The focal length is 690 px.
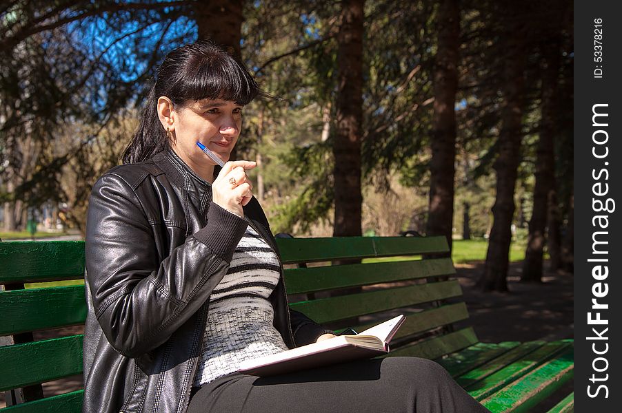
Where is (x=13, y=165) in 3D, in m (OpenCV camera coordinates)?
(-3.13, -0.43, 7.22)

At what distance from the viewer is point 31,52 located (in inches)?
264

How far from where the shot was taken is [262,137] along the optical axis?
8750mm

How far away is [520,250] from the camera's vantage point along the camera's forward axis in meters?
30.7

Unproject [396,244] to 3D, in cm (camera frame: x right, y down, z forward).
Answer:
(50, 22, 399)

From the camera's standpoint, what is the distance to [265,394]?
1.88 m

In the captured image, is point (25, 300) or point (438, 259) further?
point (438, 259)

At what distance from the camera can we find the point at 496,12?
10.5 m

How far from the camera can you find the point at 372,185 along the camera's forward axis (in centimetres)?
1140

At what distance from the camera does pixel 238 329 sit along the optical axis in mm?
2152

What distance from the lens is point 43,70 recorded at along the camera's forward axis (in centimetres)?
674

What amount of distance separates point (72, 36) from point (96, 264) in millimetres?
5618

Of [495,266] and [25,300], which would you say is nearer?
[25,300]

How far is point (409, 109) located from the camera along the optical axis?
419 inches

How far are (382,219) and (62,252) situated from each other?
18.6 metres

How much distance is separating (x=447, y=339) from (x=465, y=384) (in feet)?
2.67

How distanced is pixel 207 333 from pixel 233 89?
2.63 ft

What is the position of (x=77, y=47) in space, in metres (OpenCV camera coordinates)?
(-2.37, -1.62, 6.98)

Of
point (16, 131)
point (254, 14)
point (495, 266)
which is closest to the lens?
point (16, 131)

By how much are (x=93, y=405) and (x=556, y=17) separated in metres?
9.16

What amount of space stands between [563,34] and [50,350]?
39.8 ft

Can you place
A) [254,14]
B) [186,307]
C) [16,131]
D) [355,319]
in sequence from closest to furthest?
1. [186,307]
2. [355,319]
3. [16,131]
4. [254,14]
